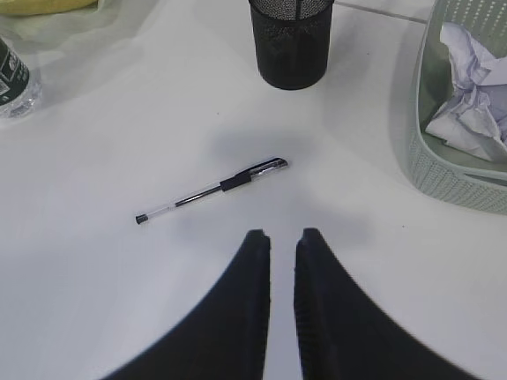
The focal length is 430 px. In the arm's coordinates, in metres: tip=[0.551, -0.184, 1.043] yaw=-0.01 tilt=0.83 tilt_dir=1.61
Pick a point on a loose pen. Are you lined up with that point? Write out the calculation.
Loose pen: at (212, 189)
Where the gripper would land if lowered vertically: (291, 304)
Offset right in the image ≈ -0.073 m
Offset up in the image ≈ 0.106 m
Image right, in the arm's axes = (cos(yaw), sin(yaw)) = (cos(-0.01), sin(-0.01)) = (1.000, -0.010)
Image up, in the arm's axes = (-sin(yaw), cos(yaw)) = (0.010, 1.000)
Move = offset right × image right + offset up × image up = -0.073 × (1.000, -0.010) + 0.106 × (0.010, 1.000) = (-0.072, 0.107) m
Goal = tip + move = (0.551, -0.184) + (-0.072, 0.107) = (0.479, -0.077) m
Distance to move = √((-0.072)² + 0.107²) = 0.129 m
Lined up (within 0.02 m)? 0.129 ≥ 0.02, so no
